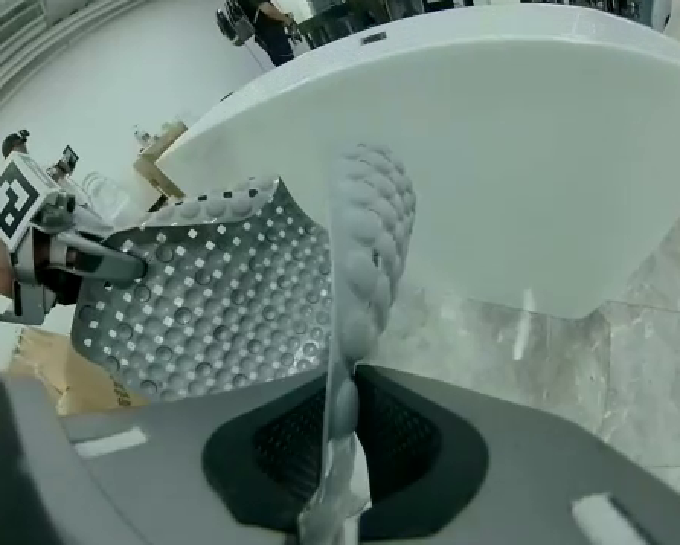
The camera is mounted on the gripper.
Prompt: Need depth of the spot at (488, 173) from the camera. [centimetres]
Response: The depth is 24.3 centimetres.

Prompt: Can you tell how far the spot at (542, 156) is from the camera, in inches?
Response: Estimated at 7.3 inches.

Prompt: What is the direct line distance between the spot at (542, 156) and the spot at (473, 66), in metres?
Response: About 0.128 metres.

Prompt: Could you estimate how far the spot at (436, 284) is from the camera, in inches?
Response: It's about 22.6 inches away.

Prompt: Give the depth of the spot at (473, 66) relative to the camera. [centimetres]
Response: It's 14.7 centimetres away.

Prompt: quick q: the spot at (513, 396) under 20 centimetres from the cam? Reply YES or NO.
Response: NO.

